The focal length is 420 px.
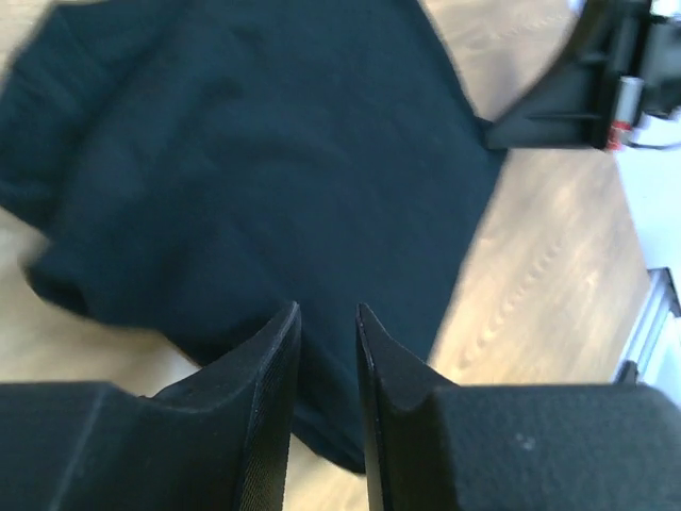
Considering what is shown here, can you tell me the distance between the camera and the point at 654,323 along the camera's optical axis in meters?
0.601

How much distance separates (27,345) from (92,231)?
0.047m

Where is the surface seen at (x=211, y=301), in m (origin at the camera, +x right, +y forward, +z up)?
(-0.058, 0.183, -0.018)

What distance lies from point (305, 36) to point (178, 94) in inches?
3.52

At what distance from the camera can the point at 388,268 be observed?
10.17 inches

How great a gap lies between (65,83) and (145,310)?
0.093 m

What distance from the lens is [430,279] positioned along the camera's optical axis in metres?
0.282

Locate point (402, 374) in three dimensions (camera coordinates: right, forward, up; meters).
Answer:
(0.012, 0.084, -0.023)

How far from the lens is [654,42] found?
0.868 feet

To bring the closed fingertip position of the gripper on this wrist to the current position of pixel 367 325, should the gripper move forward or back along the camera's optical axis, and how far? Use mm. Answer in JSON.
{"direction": "back", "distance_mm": 30}

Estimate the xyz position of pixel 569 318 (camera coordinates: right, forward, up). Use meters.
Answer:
(0.237, 0.433, -0.060)

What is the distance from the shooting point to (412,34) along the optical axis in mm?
296

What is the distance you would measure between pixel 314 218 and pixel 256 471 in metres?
0.159

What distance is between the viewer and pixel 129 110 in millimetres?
170

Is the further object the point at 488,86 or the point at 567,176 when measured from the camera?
the point at 567,176

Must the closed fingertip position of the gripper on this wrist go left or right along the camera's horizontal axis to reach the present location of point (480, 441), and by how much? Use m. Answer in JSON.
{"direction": "right", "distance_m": 0.016}

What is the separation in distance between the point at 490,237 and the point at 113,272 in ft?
0.944

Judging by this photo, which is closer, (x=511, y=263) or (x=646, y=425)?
(x=646, y=425)

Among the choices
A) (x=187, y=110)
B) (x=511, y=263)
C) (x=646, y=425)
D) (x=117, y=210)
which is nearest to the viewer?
(x=646, y=425)

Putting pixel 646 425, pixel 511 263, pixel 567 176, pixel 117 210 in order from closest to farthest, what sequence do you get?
pixel 646 425 → pixel 117 210 → pixel 511 263 → pixel 567 176

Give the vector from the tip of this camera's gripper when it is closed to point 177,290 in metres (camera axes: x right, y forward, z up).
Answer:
(-0.065, 0.027, 0.004)

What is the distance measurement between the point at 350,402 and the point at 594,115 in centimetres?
26.7

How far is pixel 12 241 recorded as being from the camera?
0.151 meters

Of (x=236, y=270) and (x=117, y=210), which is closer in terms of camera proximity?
(x=117, y=210)

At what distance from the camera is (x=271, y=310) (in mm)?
204

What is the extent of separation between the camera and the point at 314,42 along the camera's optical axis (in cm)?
23.6

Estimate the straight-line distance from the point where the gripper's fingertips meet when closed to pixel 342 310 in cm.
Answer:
8.3
